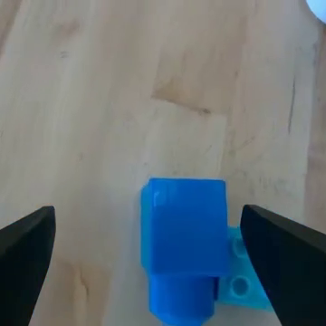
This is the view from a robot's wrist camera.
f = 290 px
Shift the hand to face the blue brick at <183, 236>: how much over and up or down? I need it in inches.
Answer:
0.5 in to the right, 0.4 in down
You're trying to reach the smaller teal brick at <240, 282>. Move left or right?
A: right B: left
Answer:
A
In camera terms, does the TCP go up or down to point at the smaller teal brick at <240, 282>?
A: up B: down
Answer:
B
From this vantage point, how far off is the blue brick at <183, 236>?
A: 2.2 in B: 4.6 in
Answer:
B
